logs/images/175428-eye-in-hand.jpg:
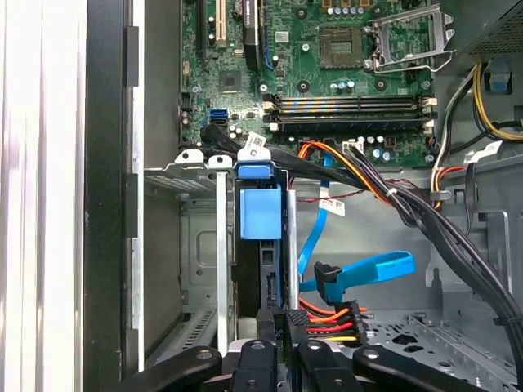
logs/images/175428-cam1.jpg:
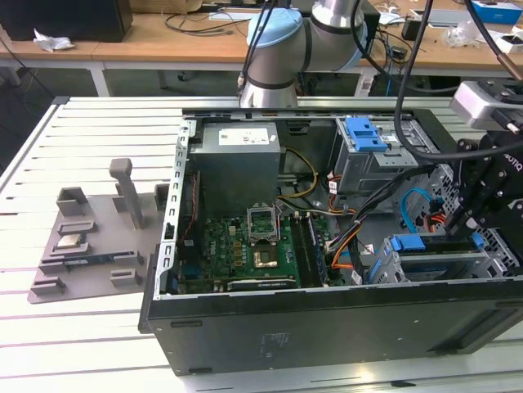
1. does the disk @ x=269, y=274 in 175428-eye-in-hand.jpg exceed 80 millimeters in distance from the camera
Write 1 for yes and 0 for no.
1
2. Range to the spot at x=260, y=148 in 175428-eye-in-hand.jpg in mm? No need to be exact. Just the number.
171
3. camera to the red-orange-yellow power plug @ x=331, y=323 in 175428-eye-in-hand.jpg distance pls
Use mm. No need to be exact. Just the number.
171
